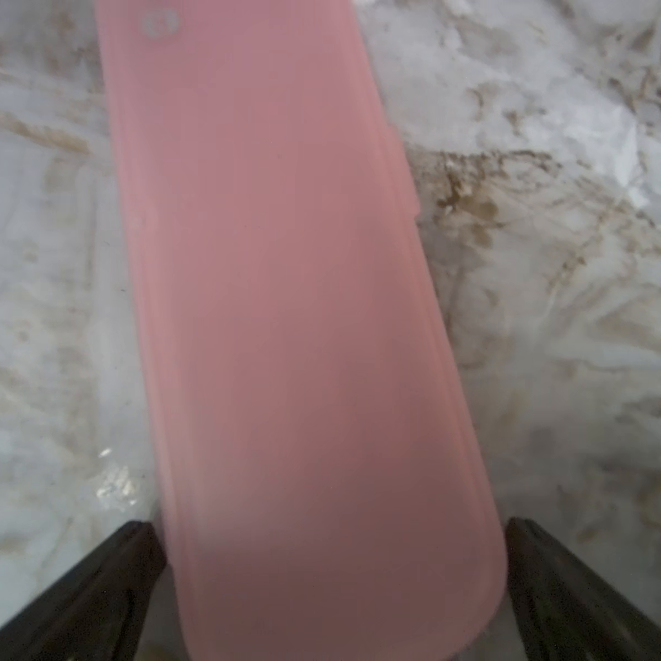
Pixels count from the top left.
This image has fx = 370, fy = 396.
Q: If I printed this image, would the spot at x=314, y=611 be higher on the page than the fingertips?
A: no
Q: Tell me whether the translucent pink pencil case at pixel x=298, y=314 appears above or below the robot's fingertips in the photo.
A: above
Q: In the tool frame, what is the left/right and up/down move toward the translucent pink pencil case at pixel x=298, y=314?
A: left by 0.4 inches and up by 1.7 inches
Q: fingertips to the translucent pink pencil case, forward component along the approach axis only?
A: 1.4 inches
